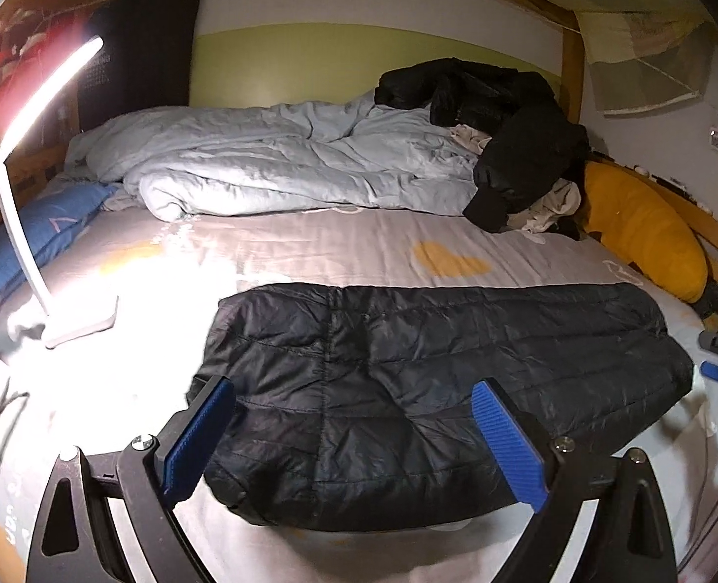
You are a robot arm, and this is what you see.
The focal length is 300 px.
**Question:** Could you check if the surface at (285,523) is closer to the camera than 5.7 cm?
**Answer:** Nope.

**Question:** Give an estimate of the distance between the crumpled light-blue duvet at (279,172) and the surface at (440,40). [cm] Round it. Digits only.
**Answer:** 80

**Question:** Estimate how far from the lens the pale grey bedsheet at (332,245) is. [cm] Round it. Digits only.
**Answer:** 53

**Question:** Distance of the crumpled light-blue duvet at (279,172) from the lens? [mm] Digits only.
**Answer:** 662

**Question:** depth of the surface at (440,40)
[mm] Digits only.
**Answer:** 787

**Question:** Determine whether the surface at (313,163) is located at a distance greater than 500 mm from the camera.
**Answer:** Yep.

